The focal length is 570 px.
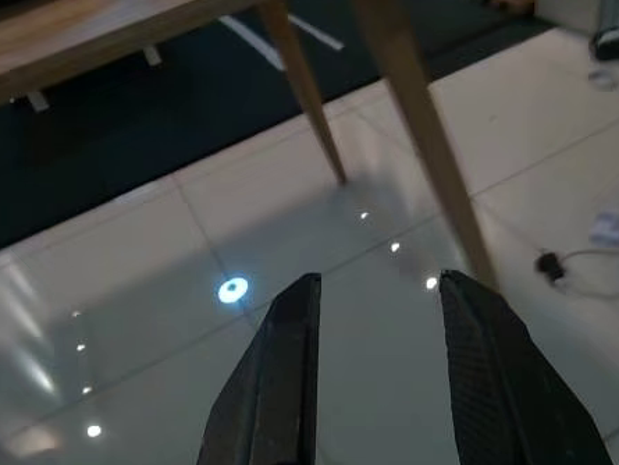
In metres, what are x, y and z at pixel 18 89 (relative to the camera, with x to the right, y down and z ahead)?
(-0.199, -0.097, 0.386)

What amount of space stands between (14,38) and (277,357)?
0.446 m

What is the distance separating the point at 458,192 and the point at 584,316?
0.379 meters

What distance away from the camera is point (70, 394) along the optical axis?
103.7cm

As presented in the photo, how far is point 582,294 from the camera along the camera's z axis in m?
0.972

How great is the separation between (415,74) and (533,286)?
55.1 cm

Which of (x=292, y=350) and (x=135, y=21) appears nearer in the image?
(x=292, y=350)

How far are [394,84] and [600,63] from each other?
1.182 m

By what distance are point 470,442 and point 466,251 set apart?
761mm

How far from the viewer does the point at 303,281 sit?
0.112 meters

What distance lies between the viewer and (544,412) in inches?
2.86

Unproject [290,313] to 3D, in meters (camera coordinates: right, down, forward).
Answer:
(-0.003, 0.013, 0.090)

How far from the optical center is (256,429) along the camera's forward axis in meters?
0.071

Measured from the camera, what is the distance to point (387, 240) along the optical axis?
3.839 ft

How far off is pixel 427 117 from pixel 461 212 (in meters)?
0.163

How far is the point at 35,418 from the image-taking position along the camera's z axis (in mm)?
1017

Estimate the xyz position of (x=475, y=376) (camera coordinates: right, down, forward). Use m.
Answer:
(0.025, 0.022, 0.085)

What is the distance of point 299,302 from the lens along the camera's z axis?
95 millimetres

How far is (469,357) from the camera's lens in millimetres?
88
